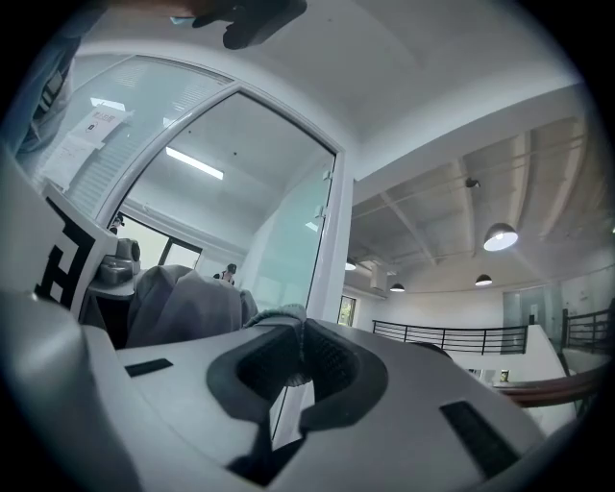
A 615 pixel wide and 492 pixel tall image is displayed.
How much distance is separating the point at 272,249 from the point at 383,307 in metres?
5.54

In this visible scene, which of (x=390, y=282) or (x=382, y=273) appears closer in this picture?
(x=382, y=273)

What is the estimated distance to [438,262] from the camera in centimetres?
398.9

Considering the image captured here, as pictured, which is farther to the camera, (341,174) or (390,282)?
(390,282)

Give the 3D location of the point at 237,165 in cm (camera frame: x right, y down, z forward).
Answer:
(-138.0, -166.0, 252.0)

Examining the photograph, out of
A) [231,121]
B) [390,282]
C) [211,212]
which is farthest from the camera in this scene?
[390,282]

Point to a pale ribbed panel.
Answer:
[103, 173]

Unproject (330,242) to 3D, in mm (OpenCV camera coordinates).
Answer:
(119, -30, 735)

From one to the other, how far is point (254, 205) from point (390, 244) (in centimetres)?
396.5

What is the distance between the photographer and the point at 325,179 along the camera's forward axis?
0.94 meters

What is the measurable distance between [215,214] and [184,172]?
1315mm

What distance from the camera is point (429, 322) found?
3634mm

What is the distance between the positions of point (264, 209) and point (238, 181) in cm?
93.3

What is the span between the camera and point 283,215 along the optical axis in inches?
55.47

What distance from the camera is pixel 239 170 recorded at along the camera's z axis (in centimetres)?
262.1

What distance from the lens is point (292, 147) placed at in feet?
6.69

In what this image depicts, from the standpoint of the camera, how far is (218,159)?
2.43 metres

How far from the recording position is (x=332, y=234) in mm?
752
